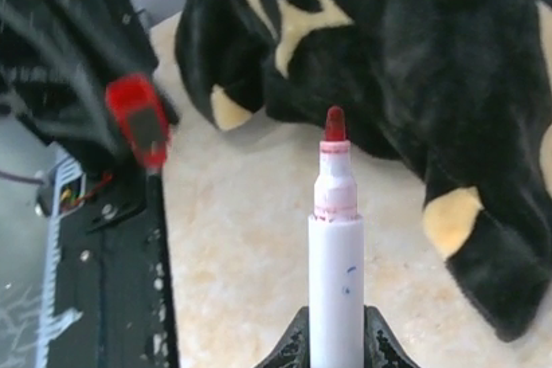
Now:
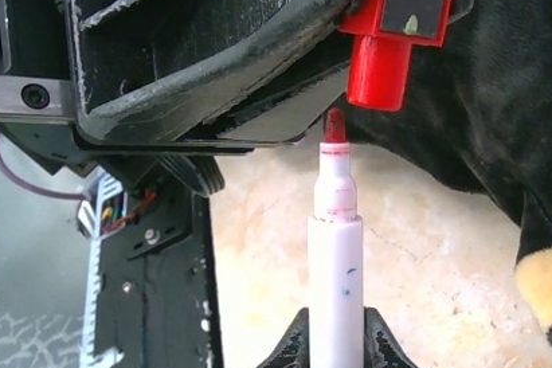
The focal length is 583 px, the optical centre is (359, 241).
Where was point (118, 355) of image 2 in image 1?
[77, 314]
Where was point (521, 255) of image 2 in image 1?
[426, 203]
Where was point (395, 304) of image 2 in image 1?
hidden
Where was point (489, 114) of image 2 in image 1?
[396, 85]
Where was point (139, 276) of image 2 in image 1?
[96, 246]
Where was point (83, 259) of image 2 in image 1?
[43, 236]
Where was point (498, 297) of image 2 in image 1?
[410, 244]
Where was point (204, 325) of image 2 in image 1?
[157, 284]
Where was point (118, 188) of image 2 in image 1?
[77, 173]
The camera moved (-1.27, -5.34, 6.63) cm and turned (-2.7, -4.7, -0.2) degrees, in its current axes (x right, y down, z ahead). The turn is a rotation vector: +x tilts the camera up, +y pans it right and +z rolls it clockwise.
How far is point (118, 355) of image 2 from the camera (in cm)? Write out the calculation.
Match in image 1: (77, 314)
Lens distortion: small
Corrected for the turn = (77, 314) rotated by (2.7, 4.7, 0.2) degrees = (135, 283)
Parallax in y = 283 - 355 = -72 px
Pixels from centre = 283 - 241 = 42 px
Depth = (focal length · move down - pixels from centre · move ahead) / parallax = (583 · (-5.34) - 42 · 6.63) / (-72) = (-3113.22 - 278.46) / (-72) = -3391.68 / (-72) = 47.1 cm
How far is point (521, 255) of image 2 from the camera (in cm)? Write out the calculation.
Match in image 1: (426, 203)
Lens distortion: small
Corrected for the turn = (426, 203) rotated by (2.7, 4.7, 0.2) degrees = (476, 175)
Parallax in y = 175 - 255 = -80 px
Pixels from centre = 175 - 241 = -66 px
Depth = (focal length · move down - pixels from centre · move ahead) / parallax = (583 · (-5.34) - (-66) · 6.63) / (-80) = (-3113.22 - (-437.58)) / (-80) = -2675.64 / (-80) = 33.4 cm
